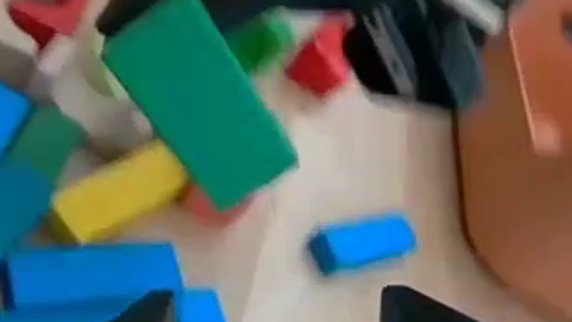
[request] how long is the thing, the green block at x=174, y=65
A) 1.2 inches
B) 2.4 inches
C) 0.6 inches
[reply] B
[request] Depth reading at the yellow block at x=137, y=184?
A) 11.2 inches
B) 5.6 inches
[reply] A
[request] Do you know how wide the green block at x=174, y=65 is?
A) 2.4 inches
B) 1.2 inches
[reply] B
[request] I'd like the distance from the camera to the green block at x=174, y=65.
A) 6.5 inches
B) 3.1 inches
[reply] A
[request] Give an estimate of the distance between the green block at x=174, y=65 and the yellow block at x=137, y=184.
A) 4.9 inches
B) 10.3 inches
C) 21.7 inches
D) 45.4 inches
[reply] A
